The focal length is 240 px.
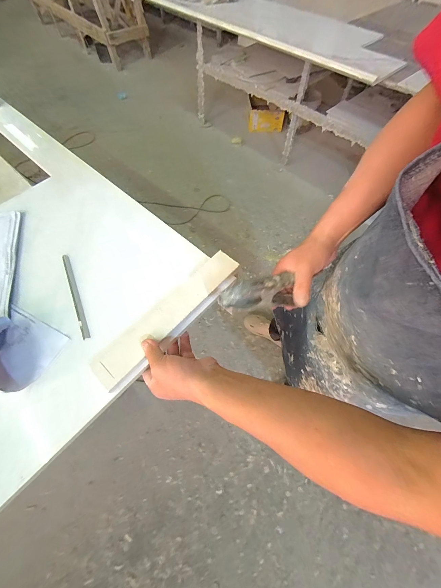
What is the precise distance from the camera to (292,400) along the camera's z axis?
0.288m

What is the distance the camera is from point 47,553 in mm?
911

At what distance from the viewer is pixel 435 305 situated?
0.556 ft

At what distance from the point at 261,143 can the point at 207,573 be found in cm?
278.4

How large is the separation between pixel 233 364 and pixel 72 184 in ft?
3.290

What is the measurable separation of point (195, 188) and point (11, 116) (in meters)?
1.324

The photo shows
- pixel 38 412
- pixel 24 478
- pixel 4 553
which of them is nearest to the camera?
pixel 24 478

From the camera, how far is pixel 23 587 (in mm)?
851

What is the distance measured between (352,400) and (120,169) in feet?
7.574

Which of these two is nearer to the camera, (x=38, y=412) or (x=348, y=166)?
(x=38, y=412)

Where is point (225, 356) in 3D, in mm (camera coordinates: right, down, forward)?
(29, 328, 1270)

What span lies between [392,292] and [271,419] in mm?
180

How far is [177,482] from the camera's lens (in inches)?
40.56

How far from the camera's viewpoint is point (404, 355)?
0.240 metres

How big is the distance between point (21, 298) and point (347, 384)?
0.615 m

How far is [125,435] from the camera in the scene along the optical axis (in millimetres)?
1112

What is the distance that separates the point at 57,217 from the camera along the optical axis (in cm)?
53.6

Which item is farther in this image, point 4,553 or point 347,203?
point 4,553

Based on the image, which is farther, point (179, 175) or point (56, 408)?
point (179, 175)

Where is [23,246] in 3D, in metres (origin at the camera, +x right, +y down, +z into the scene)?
(-0.400, -0.096, 0.490)

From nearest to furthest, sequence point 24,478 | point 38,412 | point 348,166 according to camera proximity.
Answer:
point 24,478 → point 38,412 → point 348,166

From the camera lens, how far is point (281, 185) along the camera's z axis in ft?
6.410

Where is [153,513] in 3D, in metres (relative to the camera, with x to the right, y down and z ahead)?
(-0.273, 0.893, 0.985)
